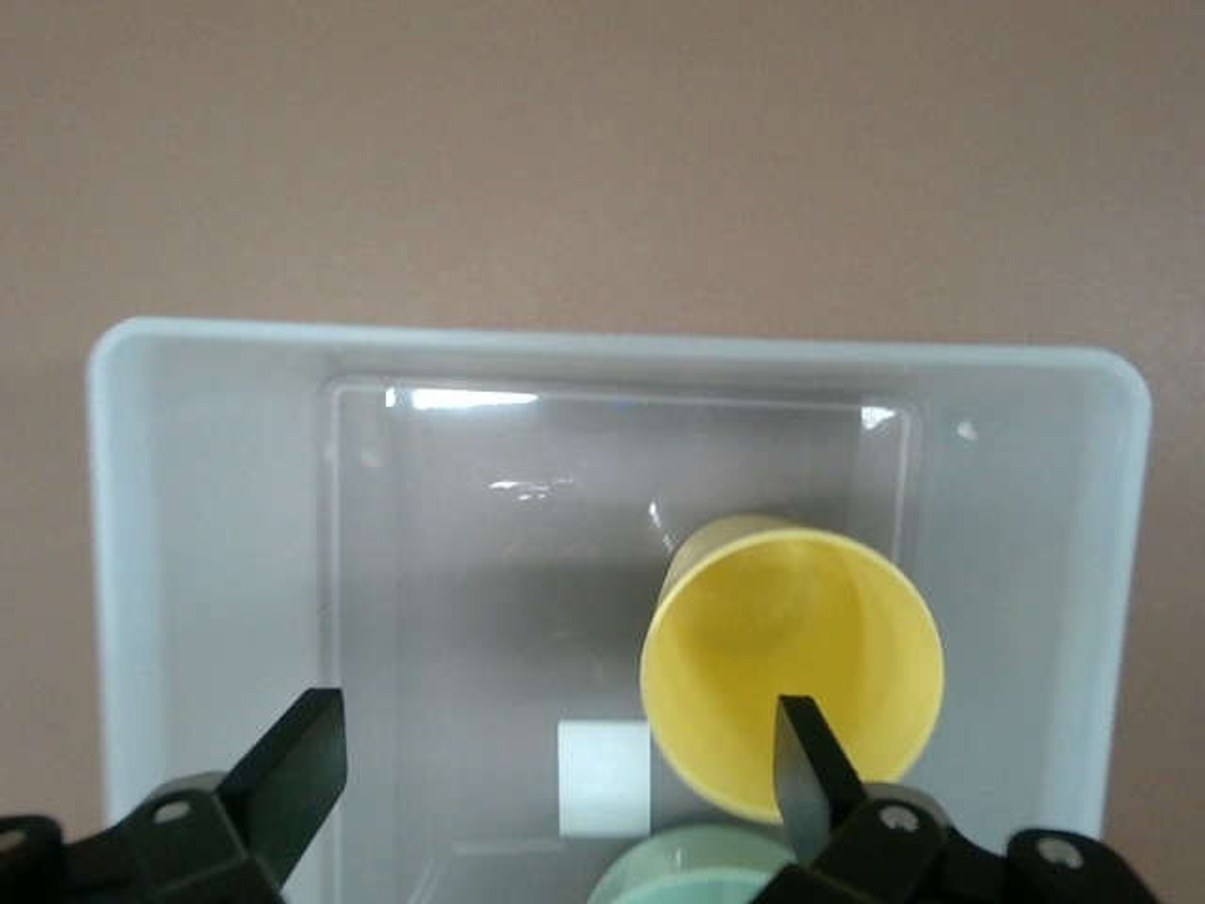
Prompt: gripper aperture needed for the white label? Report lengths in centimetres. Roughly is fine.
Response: Approximately 4 cm.

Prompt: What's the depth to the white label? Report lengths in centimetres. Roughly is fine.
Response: Approximately 28 cm.

